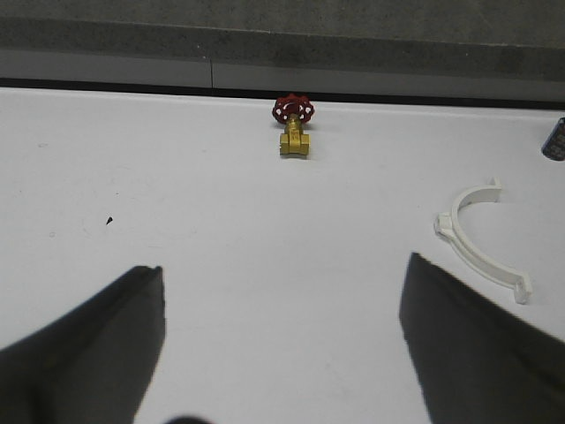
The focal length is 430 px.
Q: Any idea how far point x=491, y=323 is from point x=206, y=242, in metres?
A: 0.350 meters.
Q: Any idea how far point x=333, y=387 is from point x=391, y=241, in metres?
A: 0.158 meters.
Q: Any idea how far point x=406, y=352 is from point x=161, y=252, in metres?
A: 0.228 meters.
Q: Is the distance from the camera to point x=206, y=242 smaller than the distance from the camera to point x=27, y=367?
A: No.
